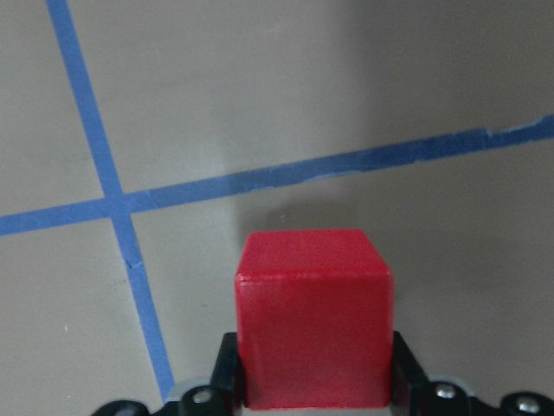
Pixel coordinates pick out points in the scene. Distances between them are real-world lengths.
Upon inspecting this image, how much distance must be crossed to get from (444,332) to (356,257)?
3.87 inches

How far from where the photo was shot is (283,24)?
176mm

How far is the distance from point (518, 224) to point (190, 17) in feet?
0.578

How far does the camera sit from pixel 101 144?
195 millimetres

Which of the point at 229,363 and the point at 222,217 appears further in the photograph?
the point at 222,217

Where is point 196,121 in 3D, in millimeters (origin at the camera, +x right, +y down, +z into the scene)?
(-39, -41, 188)

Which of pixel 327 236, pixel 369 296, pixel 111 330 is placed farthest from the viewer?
pixel 111 330

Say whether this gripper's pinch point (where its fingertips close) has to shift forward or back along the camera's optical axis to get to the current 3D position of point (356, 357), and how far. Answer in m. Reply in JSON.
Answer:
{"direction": "back", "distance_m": 0.032}

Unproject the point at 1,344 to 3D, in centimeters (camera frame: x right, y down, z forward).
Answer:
(-15.7, 7.6, 22.5)

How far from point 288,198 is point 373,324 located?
0.269 feet

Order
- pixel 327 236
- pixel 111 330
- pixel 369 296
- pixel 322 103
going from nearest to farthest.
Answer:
pixel 369 296, pixel 327 236, pixel 322 103, pixel 111 330

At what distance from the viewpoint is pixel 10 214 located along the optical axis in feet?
0.679

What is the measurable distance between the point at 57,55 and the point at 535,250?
0.791 feet

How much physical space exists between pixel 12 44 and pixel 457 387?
22.9 cm

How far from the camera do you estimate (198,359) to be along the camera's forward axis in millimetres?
216

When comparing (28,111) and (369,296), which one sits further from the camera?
(28,111)

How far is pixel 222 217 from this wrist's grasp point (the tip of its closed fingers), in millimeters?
77

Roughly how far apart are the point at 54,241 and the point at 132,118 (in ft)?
0.256

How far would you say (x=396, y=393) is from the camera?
133 mm

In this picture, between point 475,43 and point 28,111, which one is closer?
point 475,43

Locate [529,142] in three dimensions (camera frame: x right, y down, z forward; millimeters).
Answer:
(111, -30, 177)

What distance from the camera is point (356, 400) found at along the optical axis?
0.131m

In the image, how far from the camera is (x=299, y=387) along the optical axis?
5.12 inches

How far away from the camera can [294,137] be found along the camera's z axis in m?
0.186

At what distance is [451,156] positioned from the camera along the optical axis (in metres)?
0.182

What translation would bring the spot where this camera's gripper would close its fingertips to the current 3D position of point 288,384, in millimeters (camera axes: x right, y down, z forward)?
(-9, -1, -30)

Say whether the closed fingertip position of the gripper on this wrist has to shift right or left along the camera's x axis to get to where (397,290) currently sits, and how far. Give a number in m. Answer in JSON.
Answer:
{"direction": "right", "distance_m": 0.046}
